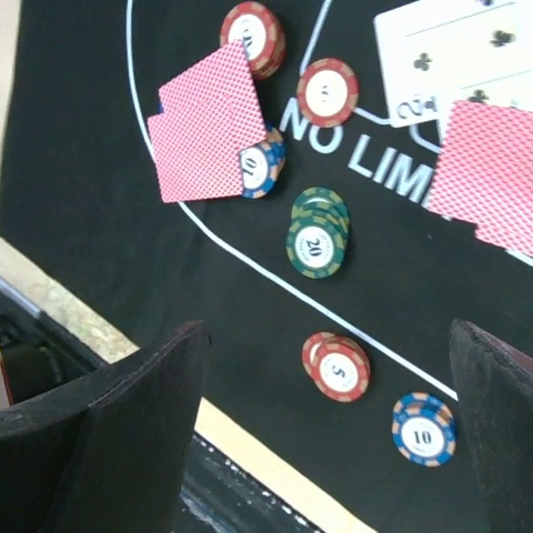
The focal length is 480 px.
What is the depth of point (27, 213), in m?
0.44
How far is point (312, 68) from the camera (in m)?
0.29
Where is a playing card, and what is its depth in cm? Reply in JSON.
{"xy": [209, 122], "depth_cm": 32.0}
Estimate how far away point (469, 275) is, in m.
0.28
